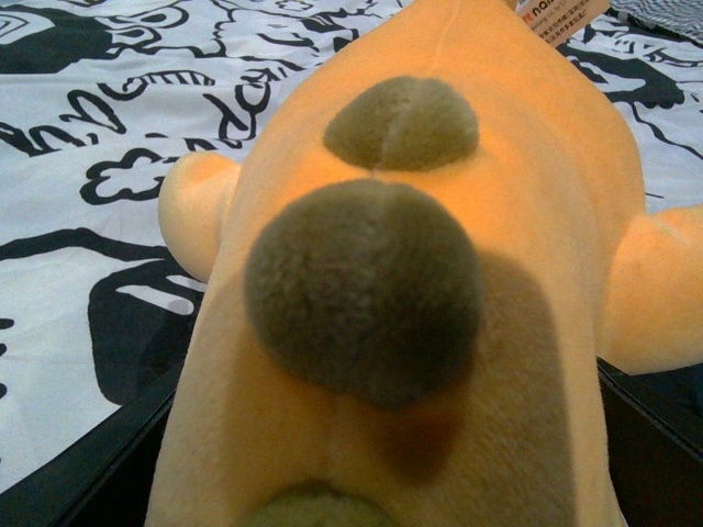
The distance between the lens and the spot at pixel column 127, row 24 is 55.1 cm.
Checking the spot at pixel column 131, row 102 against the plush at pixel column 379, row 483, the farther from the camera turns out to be the spot at pixel column 131, row 102.
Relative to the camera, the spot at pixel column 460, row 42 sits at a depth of 10.8 cm.
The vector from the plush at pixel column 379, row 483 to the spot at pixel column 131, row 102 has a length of 37.1 cm.
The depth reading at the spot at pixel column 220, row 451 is 6.1 cm.
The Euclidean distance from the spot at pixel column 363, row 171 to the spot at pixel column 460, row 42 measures 6.4 cm.
